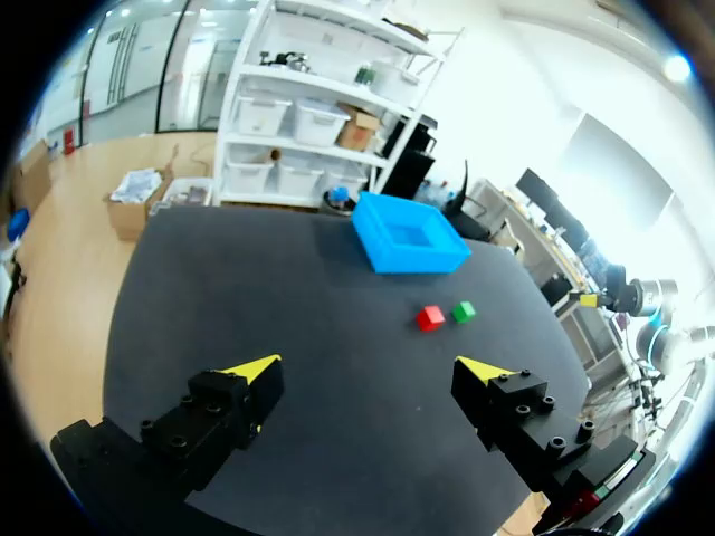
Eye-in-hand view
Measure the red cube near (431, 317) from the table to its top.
3.0 centimetres
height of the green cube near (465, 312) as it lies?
2.9 centimetres
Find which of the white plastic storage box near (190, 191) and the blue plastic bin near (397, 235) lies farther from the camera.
the white plastic storage box
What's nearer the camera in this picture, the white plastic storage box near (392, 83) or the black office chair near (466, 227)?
the white plastic storage box
